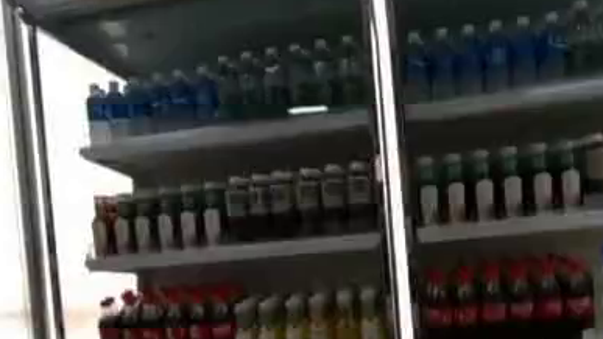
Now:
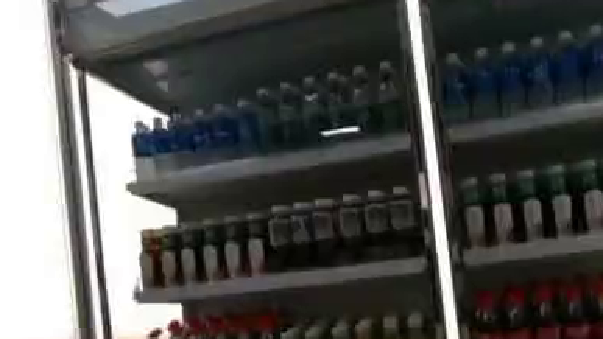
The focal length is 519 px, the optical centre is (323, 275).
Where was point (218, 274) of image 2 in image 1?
[173, 244]
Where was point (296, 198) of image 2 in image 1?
[254, 169]
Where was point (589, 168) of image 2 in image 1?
[540, 152]
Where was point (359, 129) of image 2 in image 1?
[319, 103]
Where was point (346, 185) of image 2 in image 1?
[304, 159]
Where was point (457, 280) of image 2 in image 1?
[410, 257]
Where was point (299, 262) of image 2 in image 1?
[256, 234]
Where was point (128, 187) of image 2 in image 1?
[81, 151]
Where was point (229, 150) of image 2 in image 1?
[187, 118]
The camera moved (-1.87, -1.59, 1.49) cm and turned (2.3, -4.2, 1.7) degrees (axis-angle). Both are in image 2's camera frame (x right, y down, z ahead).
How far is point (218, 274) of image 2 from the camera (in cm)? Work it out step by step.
Same point in image 1: (173, 244)
Lens distortion: small
Corrected for the turn = (173, 244) rotated by (-2.3, 4.2, -1.7) degrees = (213, 269)
Shift in x = 213 − 218 = -5 px, too small to triangulate
Estimated depth ≈ 156.3 cm
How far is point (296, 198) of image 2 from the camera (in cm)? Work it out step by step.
Same point in image 1: (254, 169)
Lens distortion: small
Corrected for the turn = (254, 169) rotated by (-2.3, 4.2, -1.7) degrees = (290, 193)
Shift in x = 290 − 296 = -6 px, too small to triangulate
Estimated depth ≈ 178.8 cm
